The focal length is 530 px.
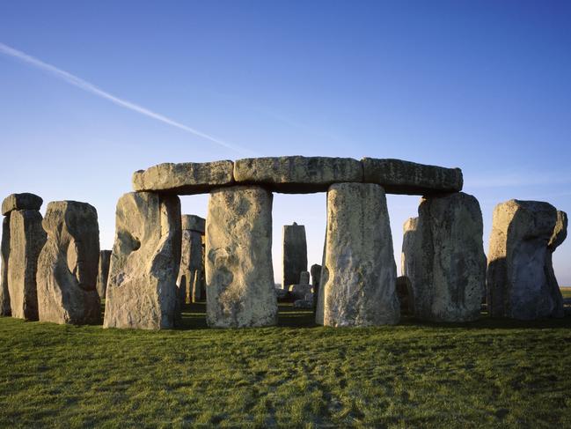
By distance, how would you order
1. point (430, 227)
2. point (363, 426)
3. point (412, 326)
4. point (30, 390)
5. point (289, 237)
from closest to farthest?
point (363, 426) → point (30, 390) → point (412, 326) → point (430, 227) → point (289, 237)

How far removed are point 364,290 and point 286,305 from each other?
6.11 m

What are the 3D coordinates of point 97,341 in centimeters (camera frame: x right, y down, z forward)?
(-263, 177, 743)

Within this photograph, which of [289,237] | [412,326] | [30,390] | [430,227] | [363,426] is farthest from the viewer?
[289,237]

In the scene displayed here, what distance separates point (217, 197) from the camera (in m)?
8.73

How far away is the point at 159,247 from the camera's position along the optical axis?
8680 millimetres

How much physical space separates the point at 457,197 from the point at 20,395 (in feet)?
24.1

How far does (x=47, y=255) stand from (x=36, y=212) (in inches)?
60.1

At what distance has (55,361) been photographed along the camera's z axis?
20.6ft

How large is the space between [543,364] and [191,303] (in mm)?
10231

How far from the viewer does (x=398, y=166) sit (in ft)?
28.7

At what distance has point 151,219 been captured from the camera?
9.02 meters

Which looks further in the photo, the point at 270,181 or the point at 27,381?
the point at 270,181

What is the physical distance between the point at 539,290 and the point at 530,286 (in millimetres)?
197

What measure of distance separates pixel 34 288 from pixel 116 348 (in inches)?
171

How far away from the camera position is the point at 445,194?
959 cm

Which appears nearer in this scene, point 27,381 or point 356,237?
point 27,381

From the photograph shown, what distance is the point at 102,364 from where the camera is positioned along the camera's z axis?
6.11 m

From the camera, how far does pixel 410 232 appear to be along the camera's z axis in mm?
13180

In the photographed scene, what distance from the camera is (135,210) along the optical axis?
909 centimetres

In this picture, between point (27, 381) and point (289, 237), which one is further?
point (289, 237)

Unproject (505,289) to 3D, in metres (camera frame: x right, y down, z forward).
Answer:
(4.18, 1.42, 10.10)

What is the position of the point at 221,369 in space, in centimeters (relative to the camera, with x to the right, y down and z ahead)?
(-70, 168, 575)
